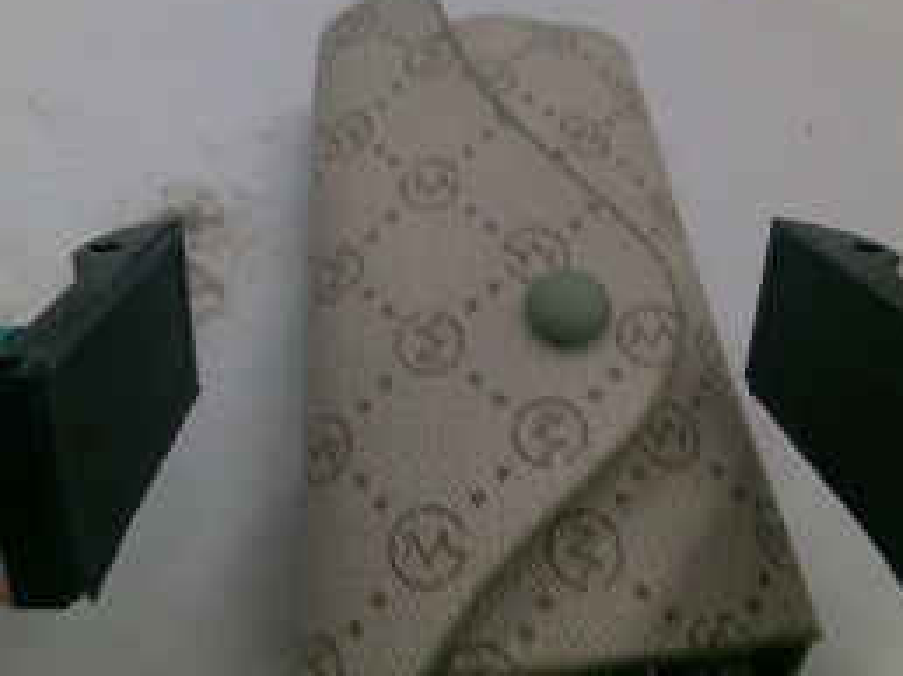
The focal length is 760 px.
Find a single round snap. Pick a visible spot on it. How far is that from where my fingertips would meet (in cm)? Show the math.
Where the fingertips would meet: pixel (471, 306), depth ≈ 11.4 cm
Single round snap: pixel (568, 309), depth ≈ 9.3 cm
Ahead = object depth − fingertip depth = 9.3 − 11.4 = -2.1 cm
Right of the fingertips ≈ 1.0 cm
Down from the fingertips ≈ -0.1 cm
Total distance = √(ahead² + right² + down²) = √((-2.1)² + 1.0² + (-0.1)²) = 2.3 cm
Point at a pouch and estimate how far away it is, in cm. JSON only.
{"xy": [519, 394], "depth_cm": 9.0}
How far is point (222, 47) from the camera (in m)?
0.160
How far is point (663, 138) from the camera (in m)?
0.156
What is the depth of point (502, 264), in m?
0.099
